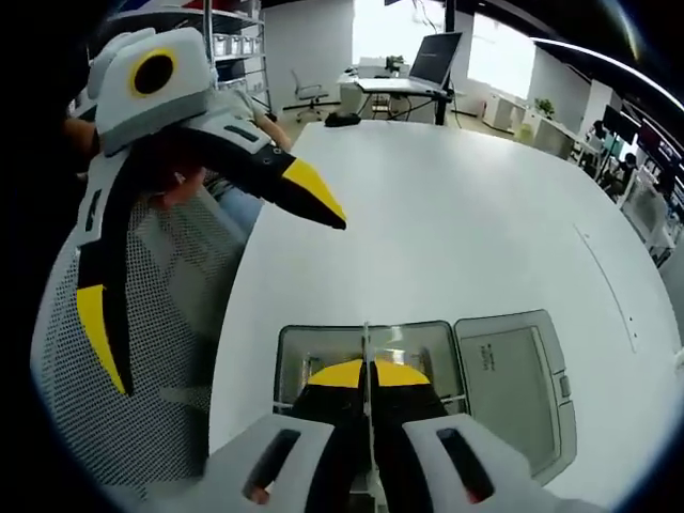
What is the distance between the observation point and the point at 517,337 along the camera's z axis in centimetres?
15.2

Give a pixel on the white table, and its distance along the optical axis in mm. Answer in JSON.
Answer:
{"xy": [460, 224], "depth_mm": 280}

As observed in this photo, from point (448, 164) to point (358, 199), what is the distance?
22.8cm

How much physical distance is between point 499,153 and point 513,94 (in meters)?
4.586

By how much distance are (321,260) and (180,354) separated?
0.182 m

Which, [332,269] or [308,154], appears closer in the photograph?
[332,269]

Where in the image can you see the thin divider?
(367, 343)

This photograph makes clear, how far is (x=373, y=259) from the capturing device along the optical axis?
24.0cm

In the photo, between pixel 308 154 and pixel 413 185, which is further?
pixel 308 154

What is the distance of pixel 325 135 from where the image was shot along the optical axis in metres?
0.488

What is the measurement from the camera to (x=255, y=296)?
0.207 m

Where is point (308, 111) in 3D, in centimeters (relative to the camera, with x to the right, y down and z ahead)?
(-95.3, -271.4, 343.2)

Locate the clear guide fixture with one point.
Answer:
(321, 347)

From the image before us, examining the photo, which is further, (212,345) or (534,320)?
(212,345)

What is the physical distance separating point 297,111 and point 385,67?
92.17 inches

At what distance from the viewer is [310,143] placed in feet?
1.480

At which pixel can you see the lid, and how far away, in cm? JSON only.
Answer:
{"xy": [514, 374], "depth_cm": 13.2}

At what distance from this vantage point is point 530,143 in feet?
8.202

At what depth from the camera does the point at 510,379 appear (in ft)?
0.427

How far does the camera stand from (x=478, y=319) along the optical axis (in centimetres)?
15.4

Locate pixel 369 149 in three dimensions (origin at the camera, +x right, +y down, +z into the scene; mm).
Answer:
(19, -228, 428)
